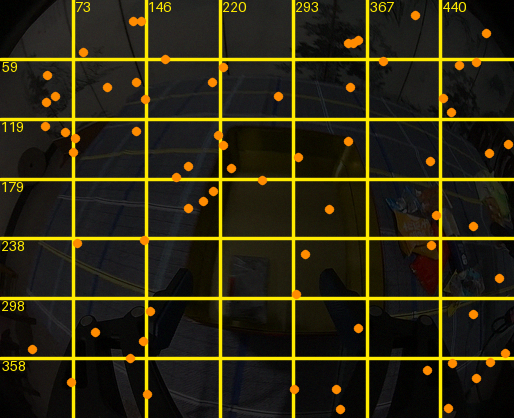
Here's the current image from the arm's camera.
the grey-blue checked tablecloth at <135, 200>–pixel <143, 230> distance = 5.6 cm
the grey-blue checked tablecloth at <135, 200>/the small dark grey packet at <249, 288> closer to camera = the small dark grey packet
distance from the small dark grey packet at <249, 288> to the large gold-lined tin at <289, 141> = 19.9 cm
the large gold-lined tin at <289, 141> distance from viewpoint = 25.9 cm
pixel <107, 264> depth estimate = 20.3 cm
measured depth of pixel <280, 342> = 16.6 cm
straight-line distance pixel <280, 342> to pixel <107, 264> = 23.3 cm
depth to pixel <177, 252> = 21.2 cm
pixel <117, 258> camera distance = 20.7 cm
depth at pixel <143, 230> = 22.7 cm
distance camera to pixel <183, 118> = 34.6 cm
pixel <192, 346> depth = 16.2 cm
